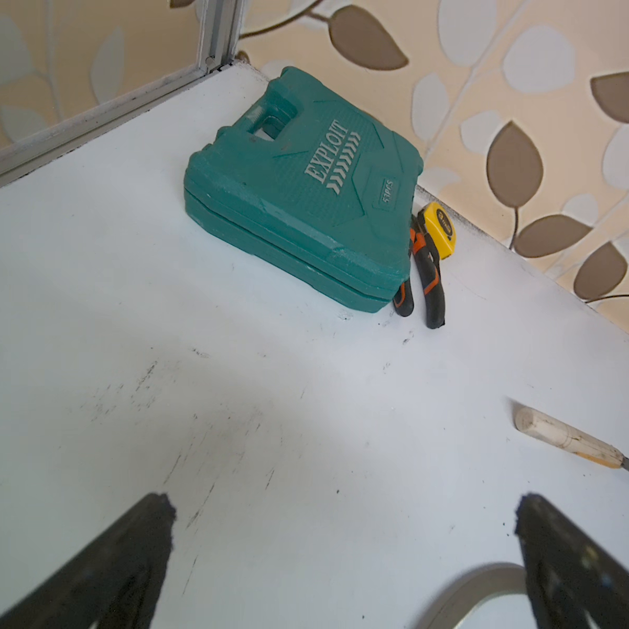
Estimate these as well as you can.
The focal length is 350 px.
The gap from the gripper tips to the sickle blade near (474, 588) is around 21.0 centimeters.
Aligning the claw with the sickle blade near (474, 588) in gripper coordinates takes 8.8 centimeters right and 17.7 centimeters down.
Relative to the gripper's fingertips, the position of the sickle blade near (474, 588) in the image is lower.
